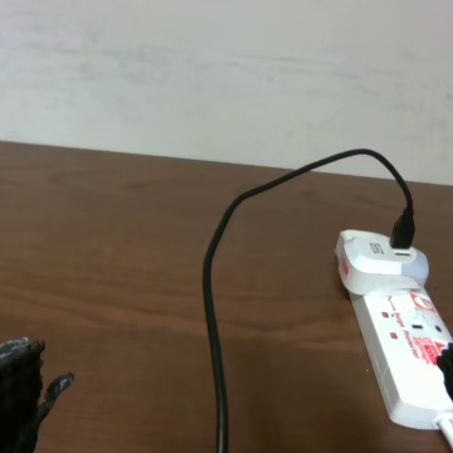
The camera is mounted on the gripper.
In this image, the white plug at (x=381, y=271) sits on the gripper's right.
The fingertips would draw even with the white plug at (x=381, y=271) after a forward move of 8.7 inches.
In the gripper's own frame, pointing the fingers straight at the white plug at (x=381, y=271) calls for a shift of 4.8 inches right and 4.1 inches down.
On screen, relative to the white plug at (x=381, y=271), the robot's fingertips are lower.
